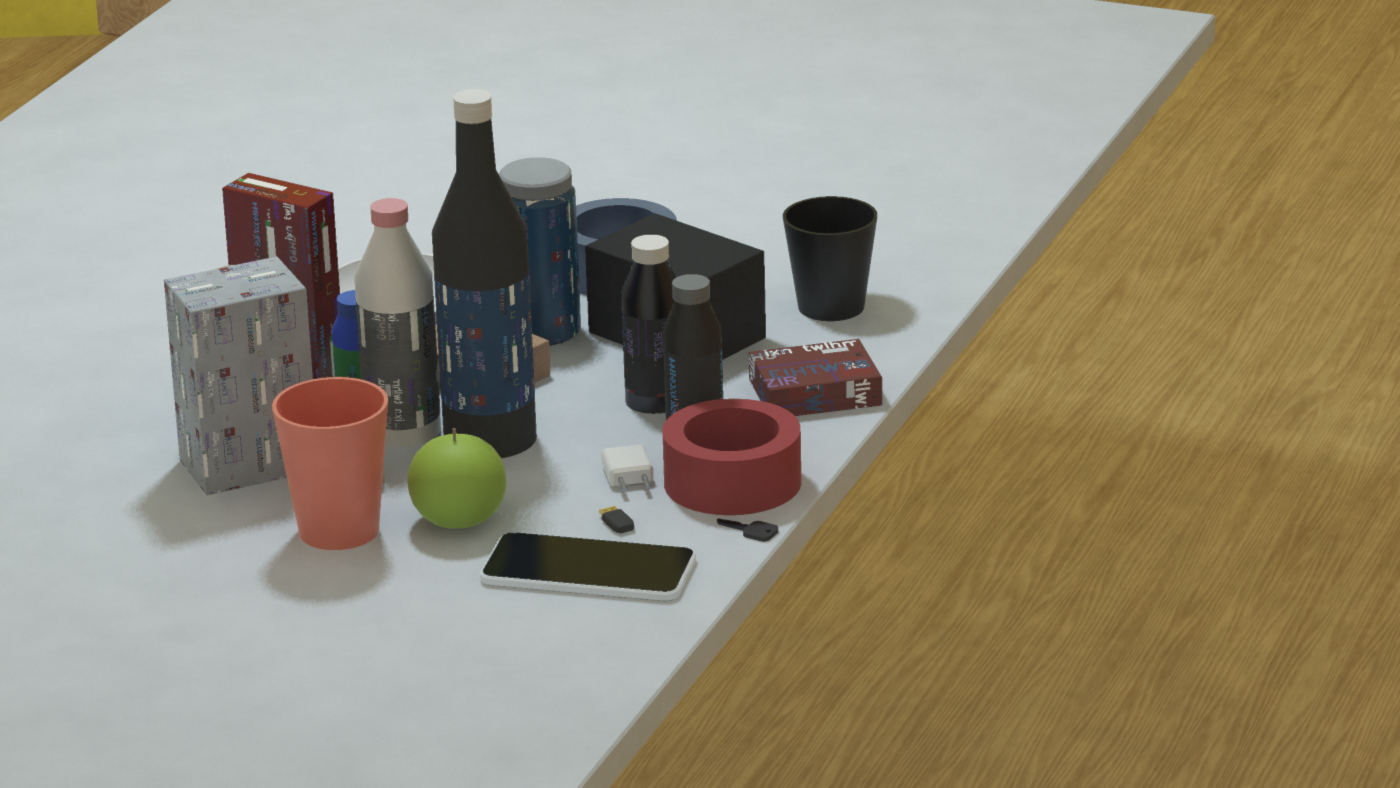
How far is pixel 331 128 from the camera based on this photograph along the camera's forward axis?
411.5 centimetres

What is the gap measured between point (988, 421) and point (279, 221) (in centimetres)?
169.8

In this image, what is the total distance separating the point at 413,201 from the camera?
3.96 metres

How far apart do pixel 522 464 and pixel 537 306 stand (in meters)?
0.21

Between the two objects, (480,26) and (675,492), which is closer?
(675,492)

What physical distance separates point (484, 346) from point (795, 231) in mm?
354

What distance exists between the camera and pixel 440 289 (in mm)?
3438

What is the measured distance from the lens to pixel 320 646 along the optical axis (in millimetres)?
3219

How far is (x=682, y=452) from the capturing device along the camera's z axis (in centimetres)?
338.3

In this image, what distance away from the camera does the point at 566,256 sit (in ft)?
11.94

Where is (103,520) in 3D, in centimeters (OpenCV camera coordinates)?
(-47.1, 10.0, 340.8)

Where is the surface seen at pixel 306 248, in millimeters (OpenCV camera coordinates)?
(-324, -120, 3555)

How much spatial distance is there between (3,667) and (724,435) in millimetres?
619

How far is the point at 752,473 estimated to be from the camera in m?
3.38

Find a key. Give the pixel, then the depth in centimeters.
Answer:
(753,529), 335.9 centimeters

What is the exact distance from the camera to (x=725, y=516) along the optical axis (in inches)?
133.37

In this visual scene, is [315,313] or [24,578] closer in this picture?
[24,578]

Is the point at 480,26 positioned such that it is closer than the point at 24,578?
No
